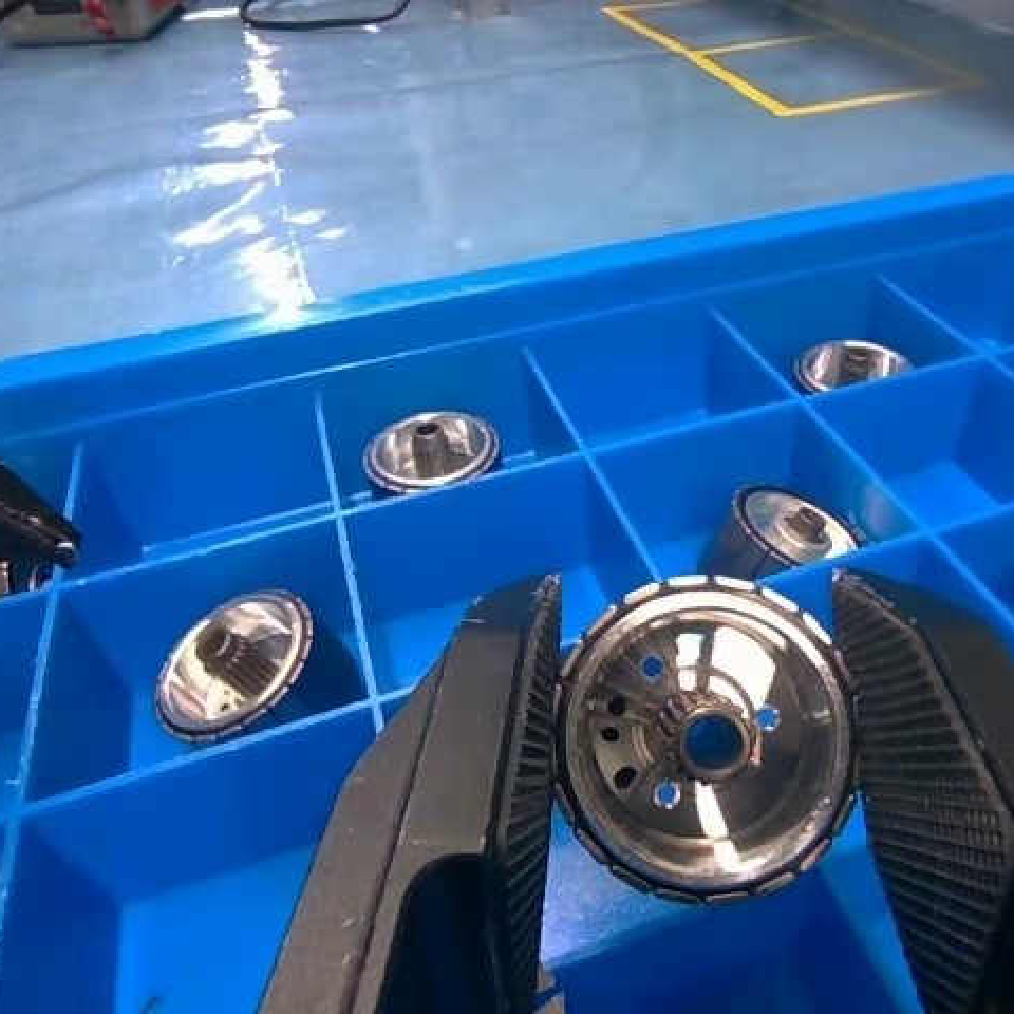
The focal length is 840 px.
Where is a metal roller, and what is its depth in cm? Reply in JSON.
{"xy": [704, 723], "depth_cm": 9.2}
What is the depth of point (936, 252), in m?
0.260
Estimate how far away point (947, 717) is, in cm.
7.0
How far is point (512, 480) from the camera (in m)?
0.193
